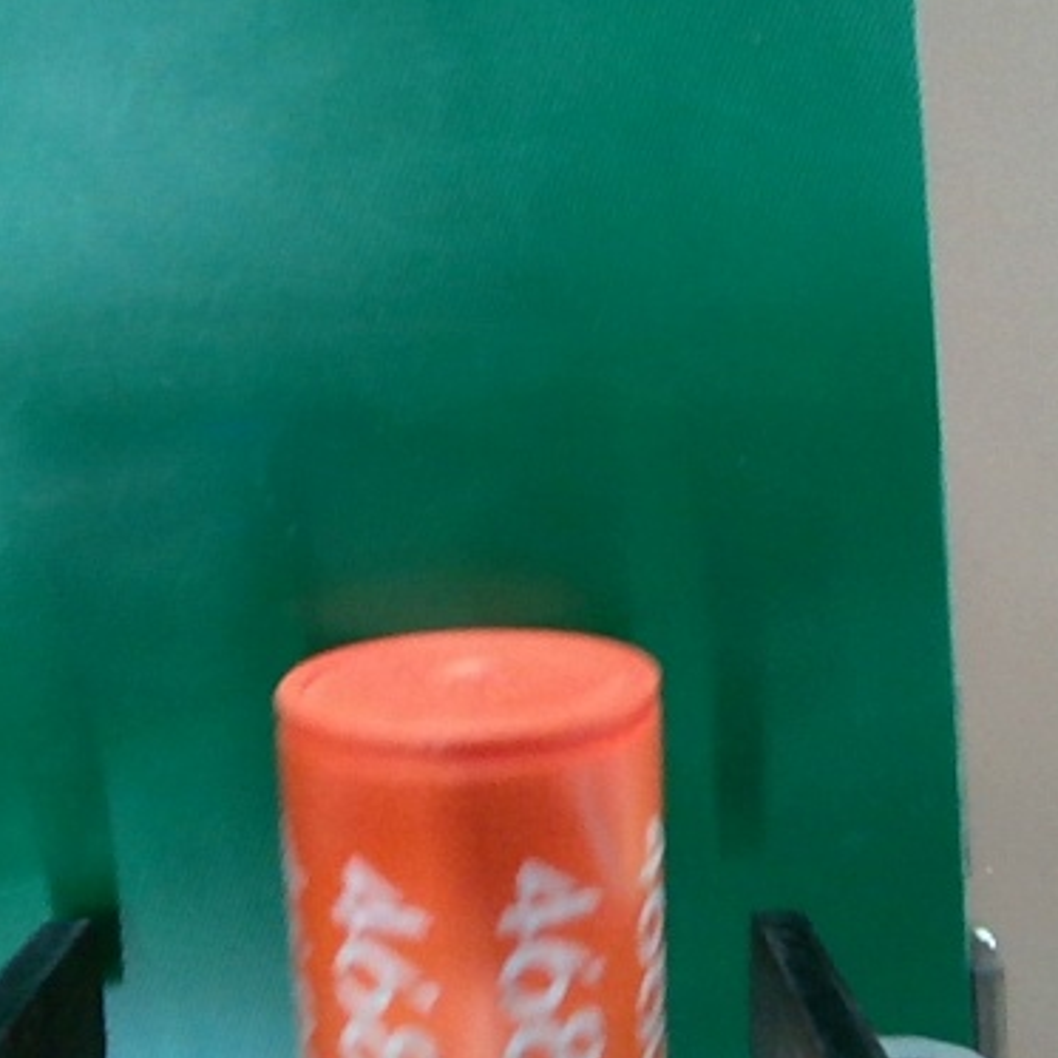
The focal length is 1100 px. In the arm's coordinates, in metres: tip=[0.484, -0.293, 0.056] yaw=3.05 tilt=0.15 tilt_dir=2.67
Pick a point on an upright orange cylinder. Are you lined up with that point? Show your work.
Upright orange cylinder: at (472, 900)
Where the gripper would land: (433, 941)
Gap right in the picture ≈ 0.002 m
Gap up in the picture ≈ 0.028 m
Picture right, in the arm's axes = (cos(yaw), sin(yaw)) = (cos(3.05), sin(3.05)) = (-0.996, 0.091)
Picture up, in the arm's axes = (-sin(yaw), cos(yaw)) = (-0.091, -0.996)
Move = gap right × picture right + gap up × picture up = 0.002 × (-0.996, 0.091) + 0.028 × (-0.091, -0.996) = (-0.005, -0.028) m
Goal = tip + move = (0.484, -0.293) + (-0.005, -0.028) = (0.479, -0.321) m
Distance to move = √((-0.005)² + (-0.028)²) = 0.028 m
Lined up (within 0.02 m)? 0.028 ≥ 0.02, so no
